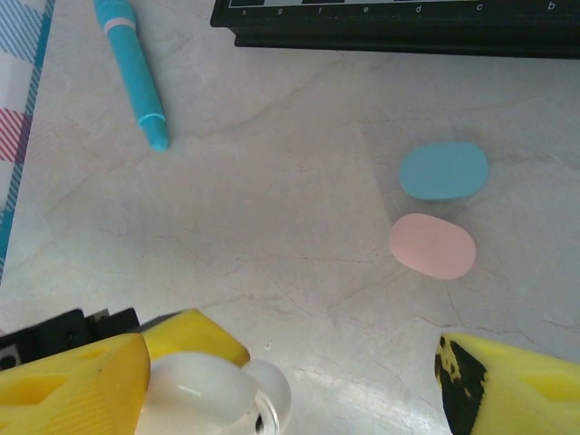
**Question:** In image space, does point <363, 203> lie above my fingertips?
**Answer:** Yes.

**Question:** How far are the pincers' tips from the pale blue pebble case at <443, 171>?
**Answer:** About 20.4 centimeters from the pale blue pebble case at <443, 171>.

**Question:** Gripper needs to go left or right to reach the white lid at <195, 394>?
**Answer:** Pretty sure it's left.

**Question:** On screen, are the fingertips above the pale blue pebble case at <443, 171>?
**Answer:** No.

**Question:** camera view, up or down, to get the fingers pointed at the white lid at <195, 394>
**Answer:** Nudge it down.

